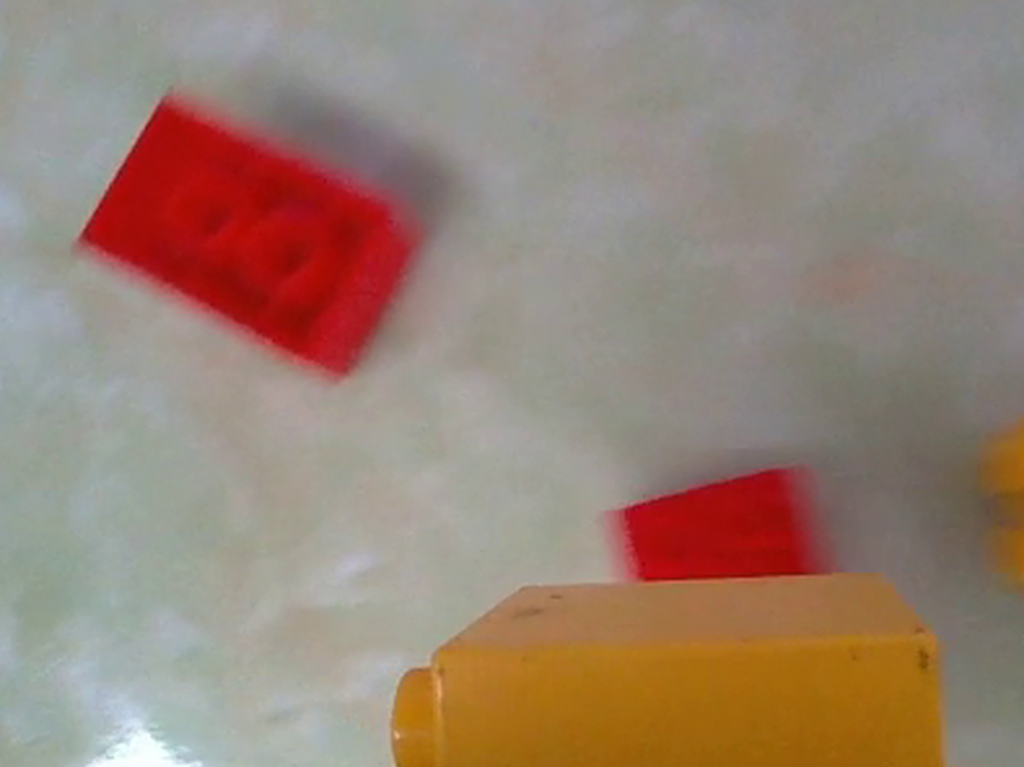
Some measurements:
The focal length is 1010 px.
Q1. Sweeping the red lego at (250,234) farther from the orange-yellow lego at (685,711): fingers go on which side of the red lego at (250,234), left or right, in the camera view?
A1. right

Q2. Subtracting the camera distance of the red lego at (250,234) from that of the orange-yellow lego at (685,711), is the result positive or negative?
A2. negative

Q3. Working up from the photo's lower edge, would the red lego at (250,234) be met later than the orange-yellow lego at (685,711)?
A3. yes

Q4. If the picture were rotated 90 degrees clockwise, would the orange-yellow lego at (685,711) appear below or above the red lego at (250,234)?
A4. below

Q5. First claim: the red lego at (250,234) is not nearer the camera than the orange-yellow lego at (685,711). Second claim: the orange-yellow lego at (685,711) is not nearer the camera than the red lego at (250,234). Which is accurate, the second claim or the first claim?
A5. the first claim

